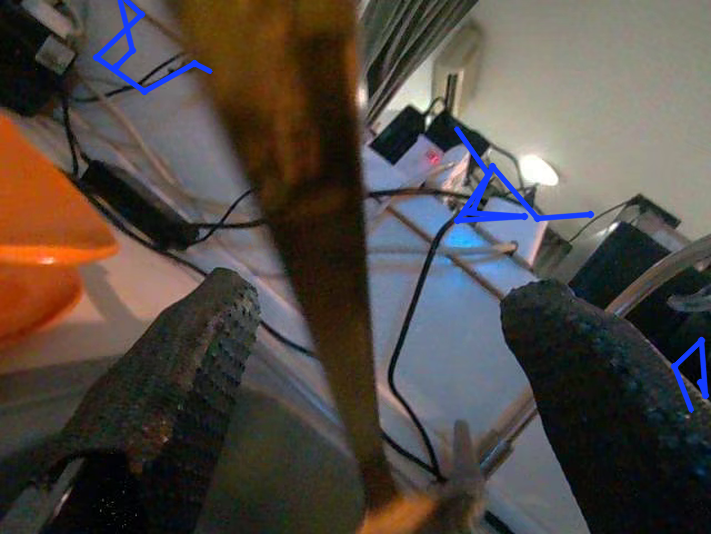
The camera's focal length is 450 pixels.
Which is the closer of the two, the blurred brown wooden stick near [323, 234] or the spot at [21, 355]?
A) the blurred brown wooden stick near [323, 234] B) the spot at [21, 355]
A
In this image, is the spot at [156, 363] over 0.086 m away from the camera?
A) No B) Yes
A
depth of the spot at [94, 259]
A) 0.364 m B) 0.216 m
B
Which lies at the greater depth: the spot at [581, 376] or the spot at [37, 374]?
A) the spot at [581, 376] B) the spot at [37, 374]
B
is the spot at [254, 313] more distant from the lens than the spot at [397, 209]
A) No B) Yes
A
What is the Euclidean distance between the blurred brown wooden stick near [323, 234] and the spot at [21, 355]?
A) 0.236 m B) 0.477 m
A
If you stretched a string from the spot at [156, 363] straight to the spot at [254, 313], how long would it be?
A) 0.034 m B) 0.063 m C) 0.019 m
A
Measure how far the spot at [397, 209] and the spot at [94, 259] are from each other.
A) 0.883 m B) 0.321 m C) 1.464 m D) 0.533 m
B
